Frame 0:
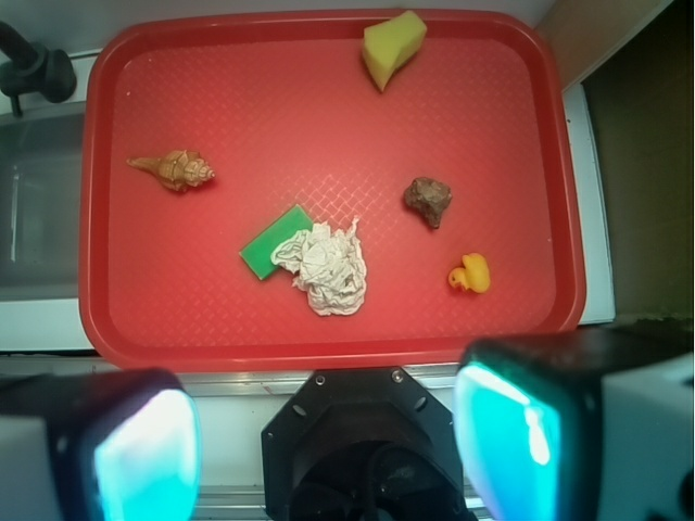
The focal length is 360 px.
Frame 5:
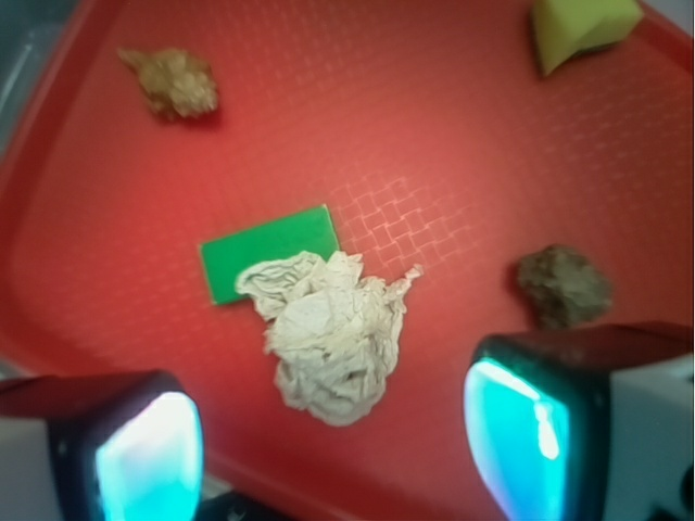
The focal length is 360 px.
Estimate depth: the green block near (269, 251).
6.1 inches

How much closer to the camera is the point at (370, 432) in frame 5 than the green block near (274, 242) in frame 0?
4.7 inches

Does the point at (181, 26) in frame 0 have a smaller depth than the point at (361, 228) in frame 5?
no

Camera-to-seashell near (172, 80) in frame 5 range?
6.2 inches

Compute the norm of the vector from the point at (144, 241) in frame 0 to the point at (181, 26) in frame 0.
7.4 inches

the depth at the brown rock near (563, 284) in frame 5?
5.2 inches

